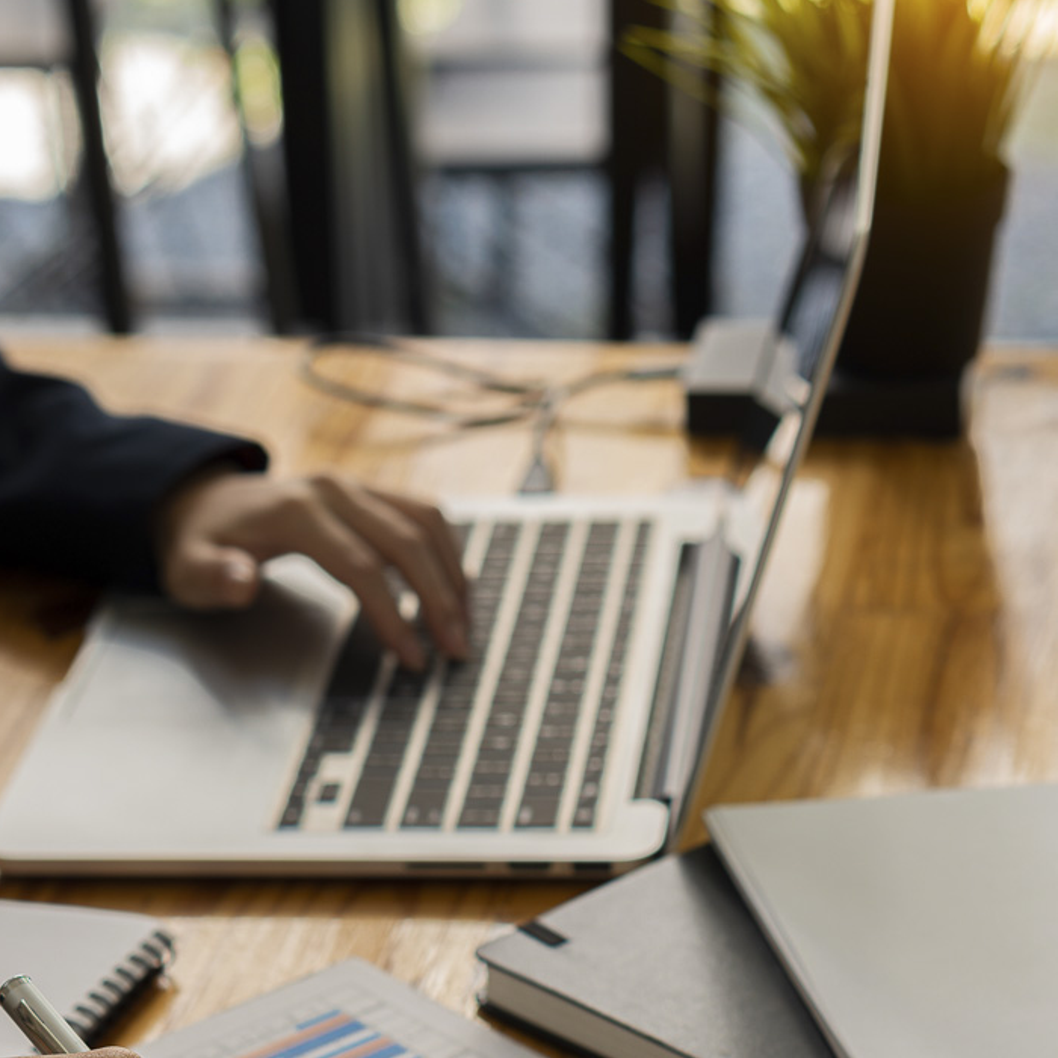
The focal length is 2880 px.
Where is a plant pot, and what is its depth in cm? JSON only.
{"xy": [924, 283], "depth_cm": 125.6}
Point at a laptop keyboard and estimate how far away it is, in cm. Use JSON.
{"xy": [487, 696], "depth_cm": 102.7}
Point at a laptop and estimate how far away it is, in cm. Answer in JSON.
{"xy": [470, 727], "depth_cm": 100.8}
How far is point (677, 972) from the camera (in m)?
0.85
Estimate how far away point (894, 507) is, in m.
1.22
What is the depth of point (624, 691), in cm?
102.0
